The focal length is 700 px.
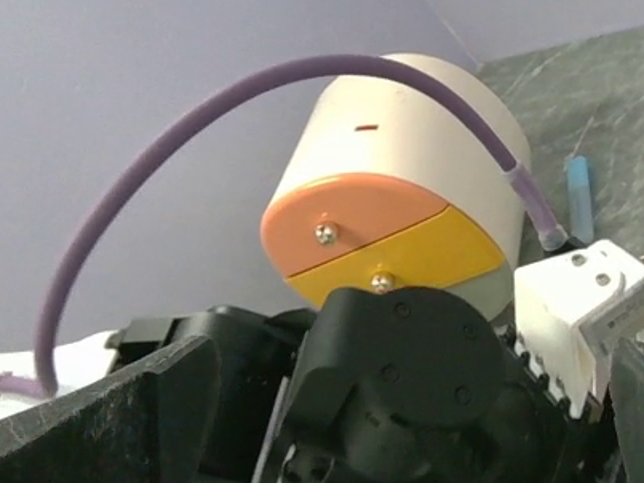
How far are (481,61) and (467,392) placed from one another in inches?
35.83

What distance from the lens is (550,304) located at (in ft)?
0.93

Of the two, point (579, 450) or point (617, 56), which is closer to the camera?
point (579, 450)

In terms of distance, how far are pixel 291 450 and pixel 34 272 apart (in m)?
0.57

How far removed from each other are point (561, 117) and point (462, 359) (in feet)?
2.14

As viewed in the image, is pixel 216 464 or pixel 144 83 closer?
pixel 216 464

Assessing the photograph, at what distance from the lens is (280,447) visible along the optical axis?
0.28 meters

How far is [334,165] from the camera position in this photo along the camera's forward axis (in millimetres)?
599

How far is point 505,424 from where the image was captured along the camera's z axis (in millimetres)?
305

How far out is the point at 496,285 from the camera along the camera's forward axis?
626 mm

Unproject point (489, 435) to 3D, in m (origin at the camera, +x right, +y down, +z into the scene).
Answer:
(0.075, 0.087, 0.300)

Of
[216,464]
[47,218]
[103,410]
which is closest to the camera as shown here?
[103,410]

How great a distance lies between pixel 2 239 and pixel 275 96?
0.35m

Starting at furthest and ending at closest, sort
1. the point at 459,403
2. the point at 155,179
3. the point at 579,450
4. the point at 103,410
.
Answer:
the point at 155,179 → the point at 579,450 → the point at 459,403 → the point at 103,410

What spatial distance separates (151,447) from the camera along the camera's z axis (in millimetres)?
122

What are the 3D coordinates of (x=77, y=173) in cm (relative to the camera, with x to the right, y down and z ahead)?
(-25.8, -7.2, 80.3)

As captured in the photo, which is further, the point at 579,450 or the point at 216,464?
the point at 579,450

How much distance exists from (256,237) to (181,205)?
0.332ft

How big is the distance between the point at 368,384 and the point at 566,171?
1.866ft

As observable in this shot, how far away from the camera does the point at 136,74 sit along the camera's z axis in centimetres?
83.3

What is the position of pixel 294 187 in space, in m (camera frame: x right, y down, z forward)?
(-0.021, -0.046, 0.621)

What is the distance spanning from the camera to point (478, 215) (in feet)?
1.90

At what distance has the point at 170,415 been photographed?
13.0cm
